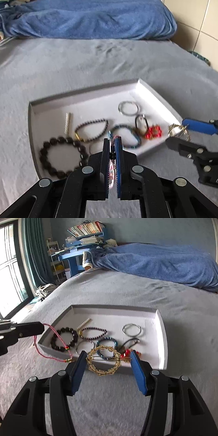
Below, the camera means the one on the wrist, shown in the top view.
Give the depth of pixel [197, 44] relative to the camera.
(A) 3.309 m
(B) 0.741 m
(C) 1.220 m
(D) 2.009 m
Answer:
(C) 1.220 m
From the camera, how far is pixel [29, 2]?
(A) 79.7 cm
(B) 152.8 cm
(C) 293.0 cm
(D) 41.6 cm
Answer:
(A) 79.7 cm
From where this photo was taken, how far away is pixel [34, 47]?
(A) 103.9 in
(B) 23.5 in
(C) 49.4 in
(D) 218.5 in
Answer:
(B) 23.5 in
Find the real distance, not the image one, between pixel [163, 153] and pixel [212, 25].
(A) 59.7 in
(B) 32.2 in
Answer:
(A) 59.7 in
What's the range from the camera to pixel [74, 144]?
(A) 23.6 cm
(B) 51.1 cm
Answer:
(A) 23.6 cm
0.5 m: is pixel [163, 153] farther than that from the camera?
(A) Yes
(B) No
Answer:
(B) No
